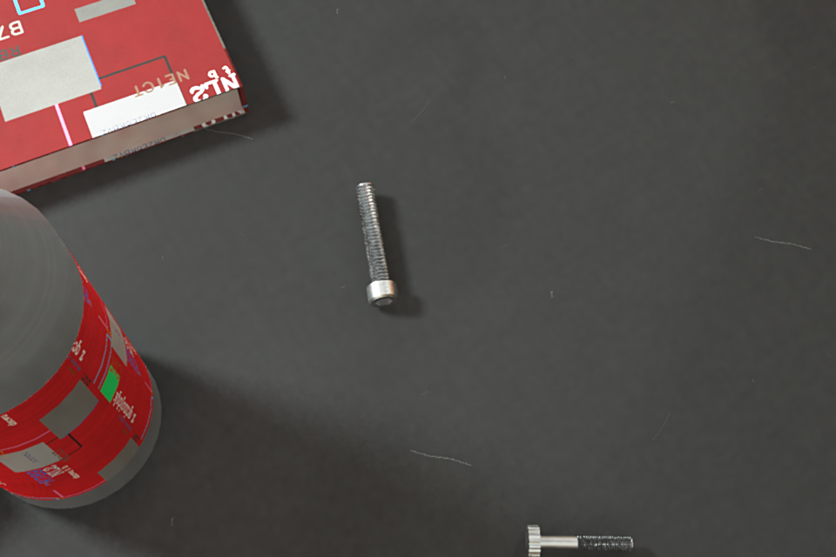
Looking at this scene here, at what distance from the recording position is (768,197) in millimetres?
437

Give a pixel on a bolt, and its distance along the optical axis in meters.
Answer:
[375,251], 0.413 meters

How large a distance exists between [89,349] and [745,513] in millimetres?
246

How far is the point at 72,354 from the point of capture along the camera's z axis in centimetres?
29.1

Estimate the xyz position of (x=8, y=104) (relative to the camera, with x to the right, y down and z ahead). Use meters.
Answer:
(-0.175, -0.075, 0.428)

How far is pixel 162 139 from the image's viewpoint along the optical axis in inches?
17.48

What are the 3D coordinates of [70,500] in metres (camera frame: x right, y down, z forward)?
(-0.127, 0.082, 0.367)

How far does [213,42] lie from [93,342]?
0.610 ft

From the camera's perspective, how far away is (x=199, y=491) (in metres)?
0.38

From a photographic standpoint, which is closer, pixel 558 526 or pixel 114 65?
pixel 558 526

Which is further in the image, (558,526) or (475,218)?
(475,218)

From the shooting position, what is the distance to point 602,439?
390 mm

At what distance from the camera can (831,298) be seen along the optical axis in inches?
16.42

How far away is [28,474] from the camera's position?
32.9 centimetres

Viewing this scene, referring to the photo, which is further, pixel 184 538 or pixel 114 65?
pixel 114 65

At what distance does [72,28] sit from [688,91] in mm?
280

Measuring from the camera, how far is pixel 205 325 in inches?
16.05

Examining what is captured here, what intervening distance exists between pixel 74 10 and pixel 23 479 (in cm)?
22.2
